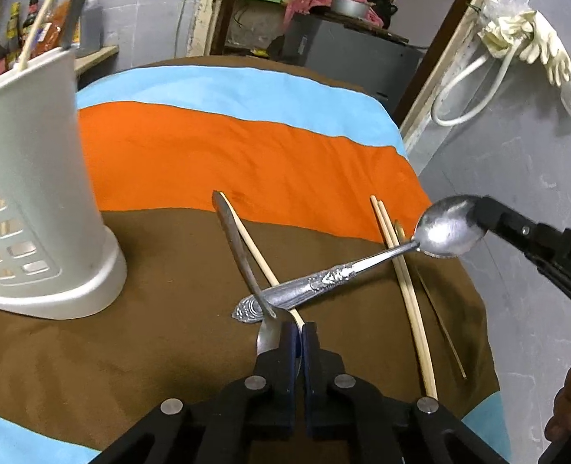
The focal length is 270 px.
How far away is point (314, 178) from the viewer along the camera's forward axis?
24.4cm

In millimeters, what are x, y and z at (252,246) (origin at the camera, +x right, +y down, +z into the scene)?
(-21, 9, 171)

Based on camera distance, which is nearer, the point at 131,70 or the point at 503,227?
the point at 503,227

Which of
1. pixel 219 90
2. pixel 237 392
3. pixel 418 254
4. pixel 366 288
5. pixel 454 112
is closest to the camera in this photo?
pixel 237 392

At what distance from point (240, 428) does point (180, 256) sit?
12.1 cm

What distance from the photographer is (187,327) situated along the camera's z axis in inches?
5.04

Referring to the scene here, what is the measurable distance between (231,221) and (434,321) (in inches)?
6.55

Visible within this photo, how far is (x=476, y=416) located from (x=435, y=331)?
7.9 centimetres

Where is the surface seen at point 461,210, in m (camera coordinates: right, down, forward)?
(0.108, -0.017, 0.140)

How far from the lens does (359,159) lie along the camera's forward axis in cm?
29.0

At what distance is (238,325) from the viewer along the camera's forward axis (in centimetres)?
13.6

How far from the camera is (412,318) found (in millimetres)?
162

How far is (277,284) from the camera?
15.5 centimetres

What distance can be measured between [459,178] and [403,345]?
0.784m

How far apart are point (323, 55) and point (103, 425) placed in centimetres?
115.9

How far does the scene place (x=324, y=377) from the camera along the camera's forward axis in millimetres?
76

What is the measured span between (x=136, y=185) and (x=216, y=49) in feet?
2.287

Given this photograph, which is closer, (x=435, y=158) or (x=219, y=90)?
(x=219, y=90)

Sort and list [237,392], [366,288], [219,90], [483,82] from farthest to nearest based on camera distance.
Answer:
[483,82], [219,90], [366,288], [237,392]

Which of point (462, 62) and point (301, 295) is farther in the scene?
point (462, 62)

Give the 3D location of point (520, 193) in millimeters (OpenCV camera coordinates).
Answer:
(606, -125, 488)

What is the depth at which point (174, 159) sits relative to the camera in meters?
0.210

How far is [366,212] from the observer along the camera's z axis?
0.773 feet
